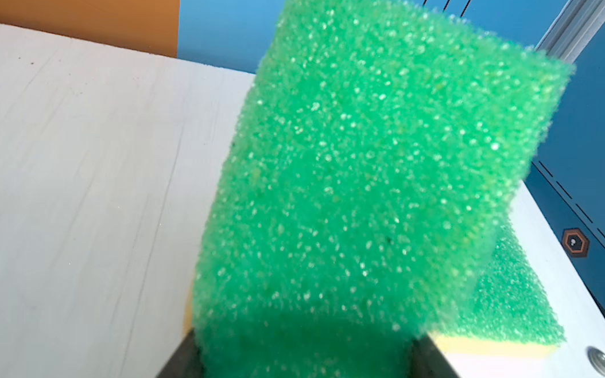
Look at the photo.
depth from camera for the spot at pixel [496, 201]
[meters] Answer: about 0.084 metres
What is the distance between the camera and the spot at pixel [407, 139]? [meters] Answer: about 0.082 metres
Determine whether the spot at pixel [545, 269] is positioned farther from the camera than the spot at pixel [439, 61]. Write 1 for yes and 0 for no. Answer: 1
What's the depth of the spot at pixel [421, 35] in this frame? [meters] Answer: about 0.080 metres
